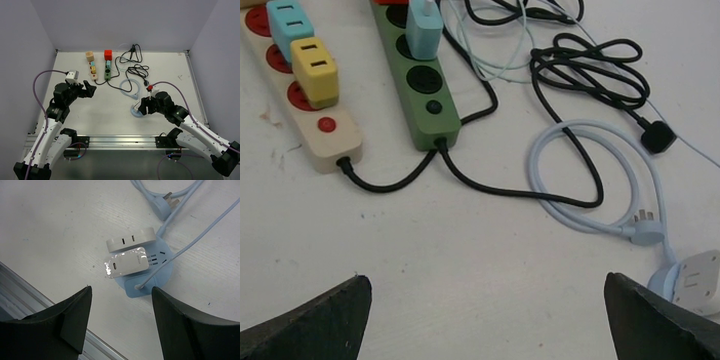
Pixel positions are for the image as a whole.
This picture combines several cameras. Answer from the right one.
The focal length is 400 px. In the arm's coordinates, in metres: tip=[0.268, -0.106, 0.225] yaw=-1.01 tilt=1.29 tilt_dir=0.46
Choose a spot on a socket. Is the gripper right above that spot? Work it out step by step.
Socket: pixel (665, 280)
Spot straight below the gripper: (416, 344)
Gap right in the image ~ 0.256 m
Gap up in the image ~ 0.072 m
Image right, in the arm's axes = (cos(yaw), sin(yaw)) = (cos(-1.01), sin(-1.01)) = (0.532, -0.847)
Image up, in the arm's axes = (-sin(yaw), cos(yaw)) = (0.847, 0.532)
Move = gap right * image right + gap up * image up = 0.256 * (0.532, -0.847) + 0.072 * (0.847, 0.532) = (0.197, -0.179) m
Target = tip + move = (0.268, -0.106) + (0.197, -0.179) = (0.465, -0.285) m
Length of the move = sqrt(0.197**2 + (-0.179)**2) = 0.266 m
Lined up (within 0.02 m)? 0.266 >= 0.02, so no
